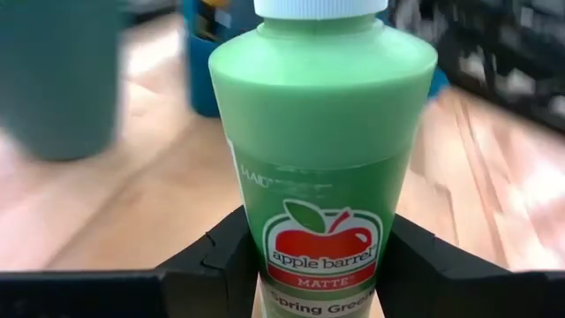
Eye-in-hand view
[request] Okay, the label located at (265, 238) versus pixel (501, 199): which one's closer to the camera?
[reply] the label located at (265, 238)
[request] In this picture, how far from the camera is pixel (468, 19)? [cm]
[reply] 41.8 centimeters
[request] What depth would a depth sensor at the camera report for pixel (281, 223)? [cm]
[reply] 6.5 centimeters
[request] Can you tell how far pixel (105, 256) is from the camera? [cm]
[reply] 14.1 centimeters
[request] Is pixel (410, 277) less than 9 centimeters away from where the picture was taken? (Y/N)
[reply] Y
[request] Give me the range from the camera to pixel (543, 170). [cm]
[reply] 36.9 centimeters
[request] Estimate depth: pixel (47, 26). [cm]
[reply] 11.1 centimeters
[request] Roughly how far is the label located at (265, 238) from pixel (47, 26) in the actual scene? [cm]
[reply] 12.1 centimeters
